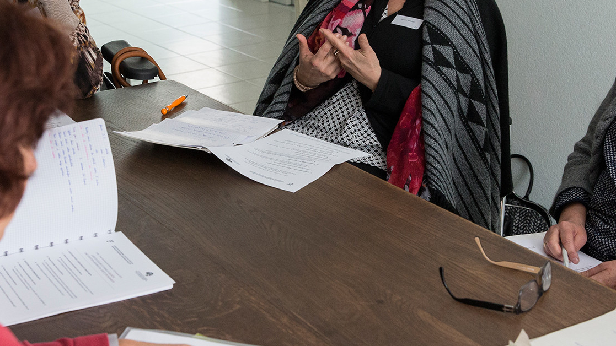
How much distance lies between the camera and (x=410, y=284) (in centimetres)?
124

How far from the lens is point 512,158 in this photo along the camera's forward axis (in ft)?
10.1

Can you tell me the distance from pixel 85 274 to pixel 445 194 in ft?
3.68

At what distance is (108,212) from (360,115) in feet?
3.26

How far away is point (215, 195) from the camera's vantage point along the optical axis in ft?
5.05

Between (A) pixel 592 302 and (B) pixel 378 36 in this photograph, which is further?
(B) pixel 378 36

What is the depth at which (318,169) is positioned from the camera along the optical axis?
5.43 feet

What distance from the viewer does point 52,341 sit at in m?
1.04

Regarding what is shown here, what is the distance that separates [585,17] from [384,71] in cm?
94

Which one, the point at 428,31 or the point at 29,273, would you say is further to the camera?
the point at 428,31

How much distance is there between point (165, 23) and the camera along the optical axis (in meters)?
6.09

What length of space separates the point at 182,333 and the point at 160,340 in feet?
0.14

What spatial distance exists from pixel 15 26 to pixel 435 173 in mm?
1539

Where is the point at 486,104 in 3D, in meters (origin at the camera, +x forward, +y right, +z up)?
(2.28, 0.50, 0.19)

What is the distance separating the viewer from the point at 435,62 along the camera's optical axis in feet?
7.10

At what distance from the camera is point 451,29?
2202 millimetres

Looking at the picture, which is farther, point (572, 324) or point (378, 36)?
point (378, 36)

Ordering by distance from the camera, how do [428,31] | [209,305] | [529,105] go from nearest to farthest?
[209,305] → [428,31] → [529,105]

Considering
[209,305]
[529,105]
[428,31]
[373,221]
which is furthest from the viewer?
[529,105]

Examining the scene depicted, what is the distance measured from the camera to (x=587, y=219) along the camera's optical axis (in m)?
1.91

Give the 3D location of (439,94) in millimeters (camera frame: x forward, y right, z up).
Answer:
(2131, 345, 209)

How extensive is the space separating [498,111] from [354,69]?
48 centimetres

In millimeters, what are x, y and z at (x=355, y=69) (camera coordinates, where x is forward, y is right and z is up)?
(2131, 127, 278)
